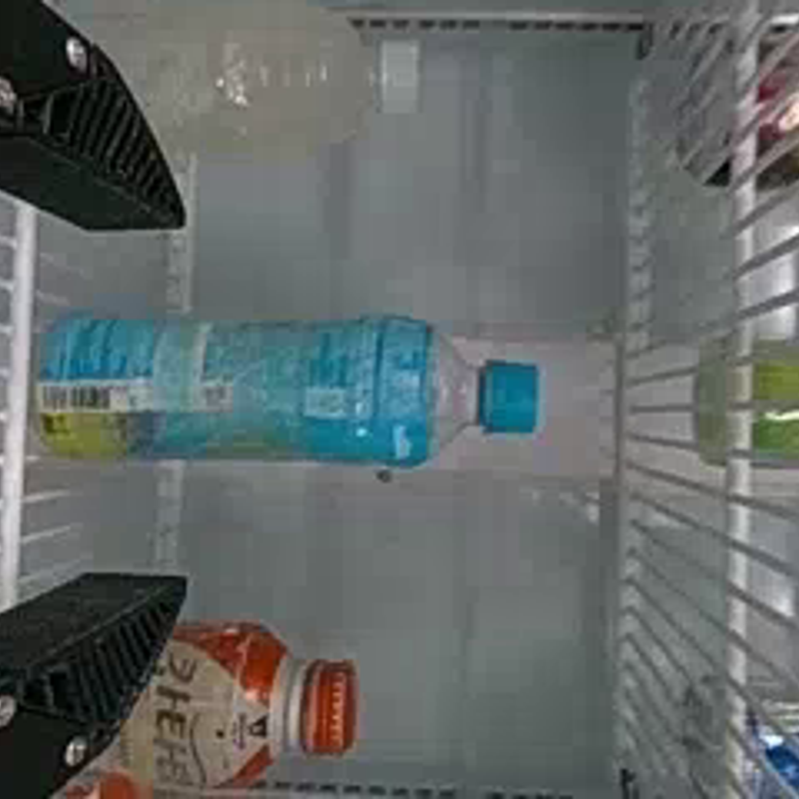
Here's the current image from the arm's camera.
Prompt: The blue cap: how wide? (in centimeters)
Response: Roughly 2.3 cm.

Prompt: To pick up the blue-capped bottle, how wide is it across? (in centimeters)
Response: My estimate is 5.4 cm.

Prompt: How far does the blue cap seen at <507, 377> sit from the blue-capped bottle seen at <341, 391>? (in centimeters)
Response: They're about 6.8 cm apart.

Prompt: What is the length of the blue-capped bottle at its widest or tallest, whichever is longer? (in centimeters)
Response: It comes to about 20.0 cm.

